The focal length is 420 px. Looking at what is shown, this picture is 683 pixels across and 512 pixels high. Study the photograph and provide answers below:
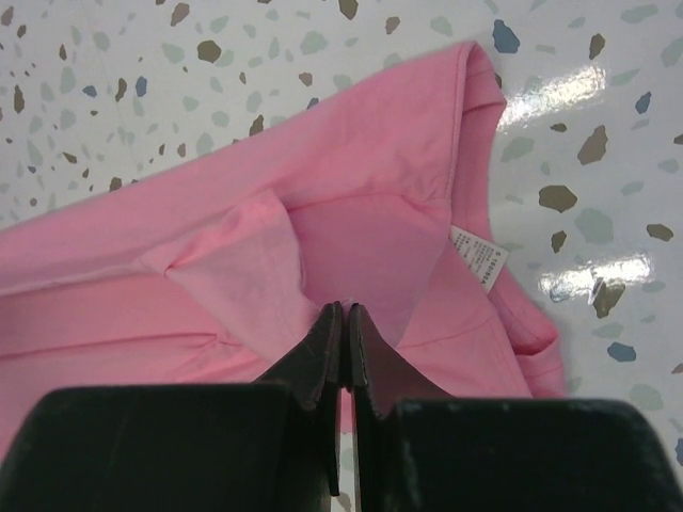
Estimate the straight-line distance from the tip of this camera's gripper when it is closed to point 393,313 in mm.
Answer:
116

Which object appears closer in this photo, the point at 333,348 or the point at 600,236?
the point at 333,348

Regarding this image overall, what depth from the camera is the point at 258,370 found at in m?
0.344

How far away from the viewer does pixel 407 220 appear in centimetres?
26.5

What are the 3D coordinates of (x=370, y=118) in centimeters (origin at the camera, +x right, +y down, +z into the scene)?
(1.3, -9.1, 26.6)

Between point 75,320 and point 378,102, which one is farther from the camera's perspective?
point 75,320

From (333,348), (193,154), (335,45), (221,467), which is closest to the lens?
(221,467)

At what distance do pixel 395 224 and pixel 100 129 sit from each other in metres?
0.279

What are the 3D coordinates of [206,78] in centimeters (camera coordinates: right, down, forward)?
(-10.9, -14.0, 31.7)

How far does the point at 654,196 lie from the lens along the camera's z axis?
0.768ft

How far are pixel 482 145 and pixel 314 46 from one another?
13.3 centimetres

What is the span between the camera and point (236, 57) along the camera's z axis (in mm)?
305

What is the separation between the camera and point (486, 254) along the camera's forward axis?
26.8 cm

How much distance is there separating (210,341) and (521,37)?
0.316m

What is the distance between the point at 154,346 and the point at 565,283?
1.106 feet

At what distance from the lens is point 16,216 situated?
419mm

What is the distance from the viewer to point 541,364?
256 mm

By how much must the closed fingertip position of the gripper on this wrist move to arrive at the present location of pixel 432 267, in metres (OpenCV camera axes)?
(0.054, -0.015, 0.117)

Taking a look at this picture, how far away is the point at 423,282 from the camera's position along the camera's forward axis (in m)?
0.265

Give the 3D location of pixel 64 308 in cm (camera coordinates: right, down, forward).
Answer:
(-27.0, 4.4, 39.2)

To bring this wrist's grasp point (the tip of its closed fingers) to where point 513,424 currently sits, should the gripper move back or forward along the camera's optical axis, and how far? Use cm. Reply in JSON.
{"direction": "back", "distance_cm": 11.7}

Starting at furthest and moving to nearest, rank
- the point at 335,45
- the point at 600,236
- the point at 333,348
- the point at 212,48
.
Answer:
the point at 212,48 → the point at 335,45 → the point at 600,236 → the point at 333,348

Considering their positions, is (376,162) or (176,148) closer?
(376,162)

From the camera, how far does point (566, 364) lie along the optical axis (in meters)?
0.267

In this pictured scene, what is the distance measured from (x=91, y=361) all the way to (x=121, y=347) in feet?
0.143

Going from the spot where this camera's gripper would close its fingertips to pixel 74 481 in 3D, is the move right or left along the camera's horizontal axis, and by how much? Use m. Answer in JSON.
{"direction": "left", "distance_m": 0.018}

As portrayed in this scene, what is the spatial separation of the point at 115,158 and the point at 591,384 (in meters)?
0.406
